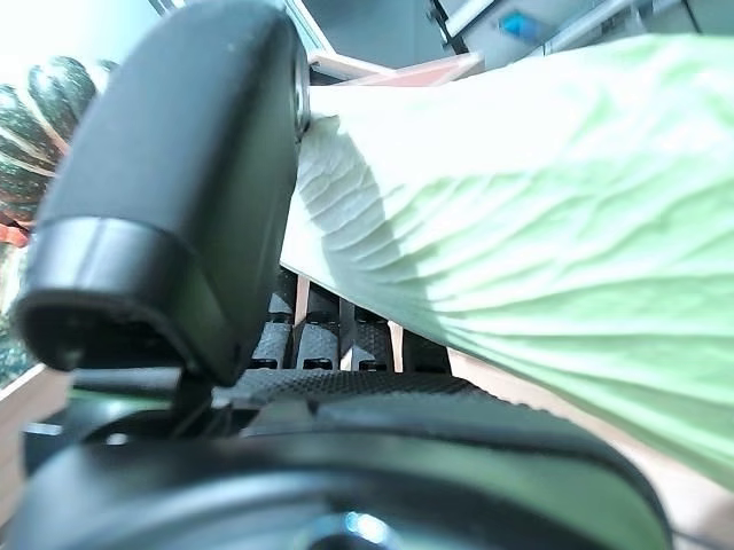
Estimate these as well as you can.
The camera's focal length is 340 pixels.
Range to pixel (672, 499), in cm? 28.9cm
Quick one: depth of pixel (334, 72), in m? 0.818m
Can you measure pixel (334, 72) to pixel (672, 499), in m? 0.902m
